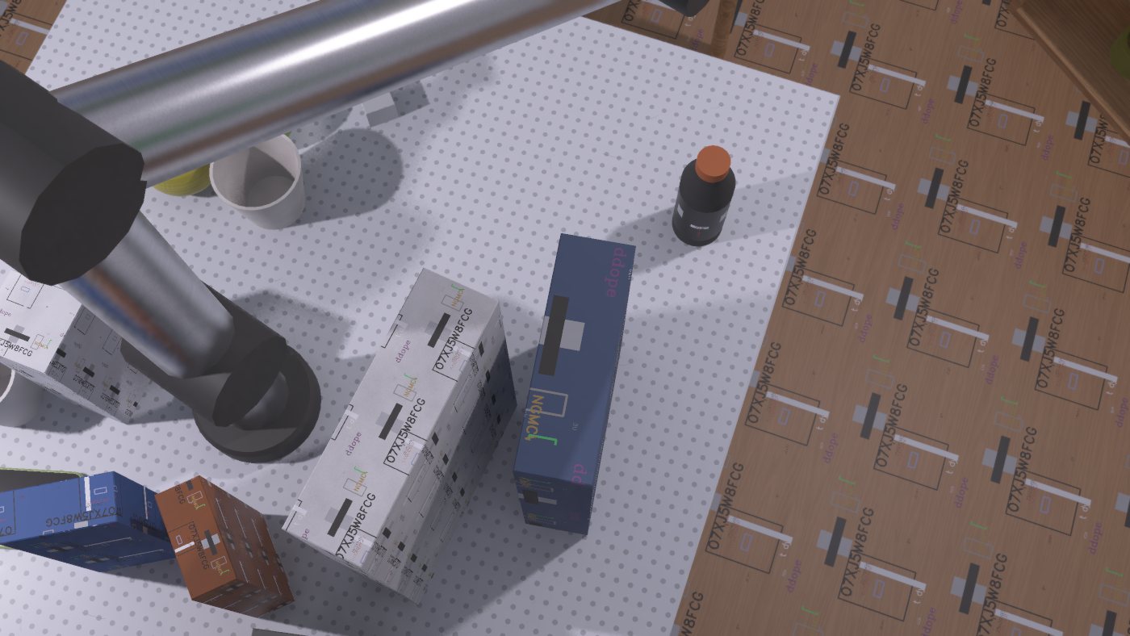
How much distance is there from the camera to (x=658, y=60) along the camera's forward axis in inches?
47.59

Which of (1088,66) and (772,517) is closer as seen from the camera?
(772,517)

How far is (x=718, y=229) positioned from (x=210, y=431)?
510mm

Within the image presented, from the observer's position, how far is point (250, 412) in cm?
100.2

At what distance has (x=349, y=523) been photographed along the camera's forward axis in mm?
760

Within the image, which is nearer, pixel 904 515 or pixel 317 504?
pixel 317 504

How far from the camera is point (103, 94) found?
611 mm

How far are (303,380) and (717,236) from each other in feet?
1.382

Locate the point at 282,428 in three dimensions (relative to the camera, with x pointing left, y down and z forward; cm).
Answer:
(25.5, 10.0, 105.1)

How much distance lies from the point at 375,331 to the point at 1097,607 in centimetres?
125.5

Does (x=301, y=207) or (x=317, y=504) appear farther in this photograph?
(x=301, y=207)

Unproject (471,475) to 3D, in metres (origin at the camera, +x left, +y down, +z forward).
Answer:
(0.081, 0.138, 1.014)

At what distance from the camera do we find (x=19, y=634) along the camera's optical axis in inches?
40.52

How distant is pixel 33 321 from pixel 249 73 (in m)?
0.403

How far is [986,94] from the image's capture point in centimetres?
203.7

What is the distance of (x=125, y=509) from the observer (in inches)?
34.92

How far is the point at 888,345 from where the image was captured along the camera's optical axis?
1.893 metres
